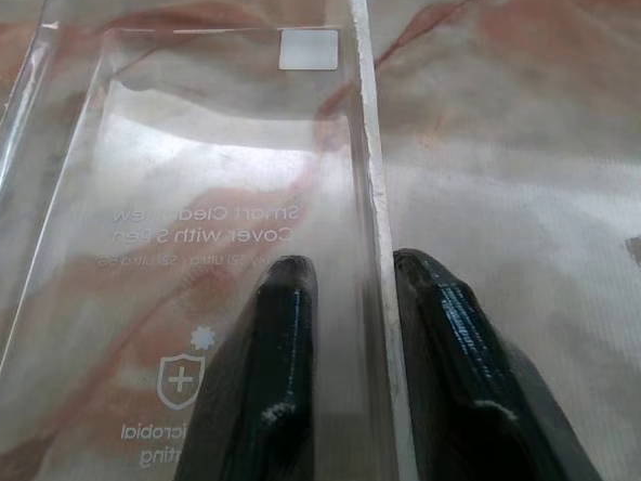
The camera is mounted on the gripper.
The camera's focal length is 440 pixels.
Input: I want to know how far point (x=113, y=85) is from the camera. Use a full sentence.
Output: Point (x=113, y=85) has a depth from the camera of 14.1 centimetres.
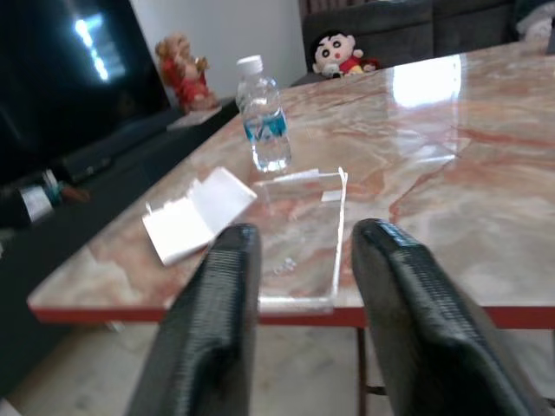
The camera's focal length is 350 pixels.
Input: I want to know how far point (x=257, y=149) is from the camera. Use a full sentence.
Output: Point (x=257, y=149) has a depth from the camera of 45.1 centimetres.
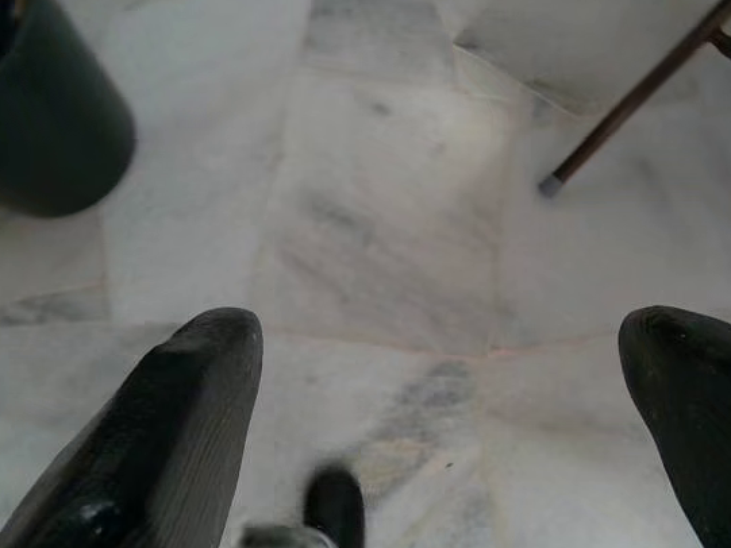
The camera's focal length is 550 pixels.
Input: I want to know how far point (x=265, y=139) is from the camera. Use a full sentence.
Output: Point (x=265, y=139) has a depth from the camera of 81.6 centimetres.
